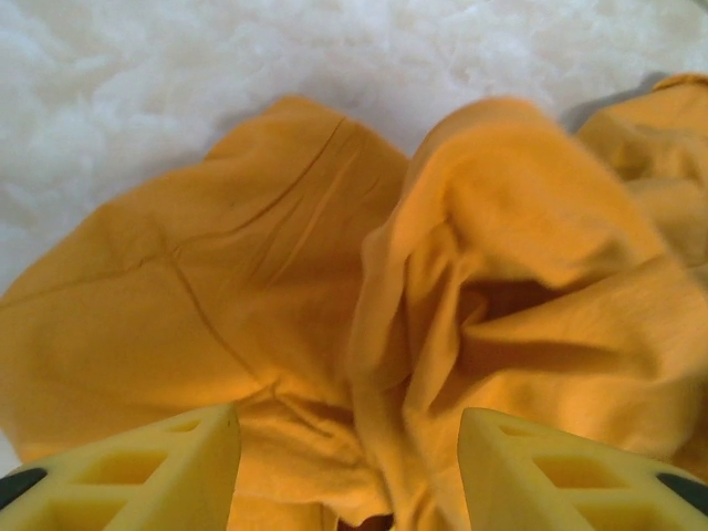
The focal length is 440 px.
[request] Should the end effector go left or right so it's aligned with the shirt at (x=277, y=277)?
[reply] left
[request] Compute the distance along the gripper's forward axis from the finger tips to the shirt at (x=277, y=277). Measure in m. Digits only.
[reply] 0.098
